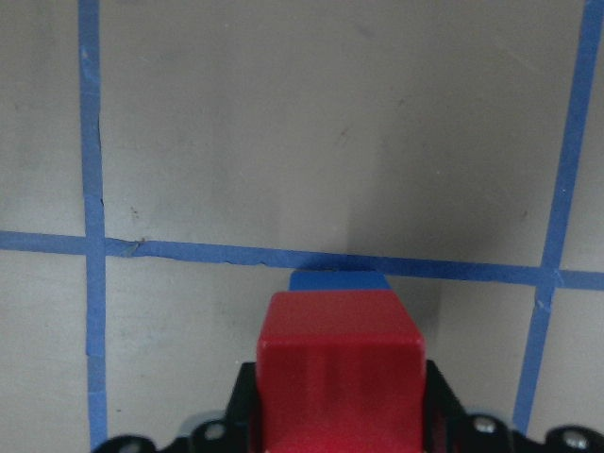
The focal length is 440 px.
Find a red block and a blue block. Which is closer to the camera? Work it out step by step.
Red block: at (340, 368), depth ≈ 13.2 cm
Blue block: at (338, 281), depth ≈ 21.4 cm
Comparison: 13.2 < 21.4
Closer to the camera: red block
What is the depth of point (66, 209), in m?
0.224
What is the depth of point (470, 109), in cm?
21.3
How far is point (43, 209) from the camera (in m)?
0.224
